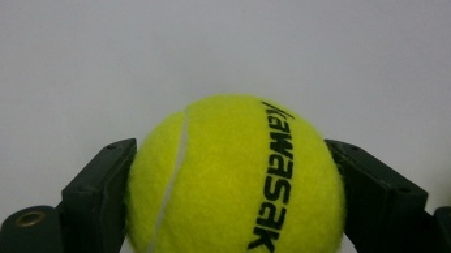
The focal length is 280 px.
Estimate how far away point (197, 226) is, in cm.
6.5
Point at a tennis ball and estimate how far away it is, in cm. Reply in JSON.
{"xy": [235, 200], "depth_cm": 6.4}
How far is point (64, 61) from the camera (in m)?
0.169
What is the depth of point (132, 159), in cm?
8.9
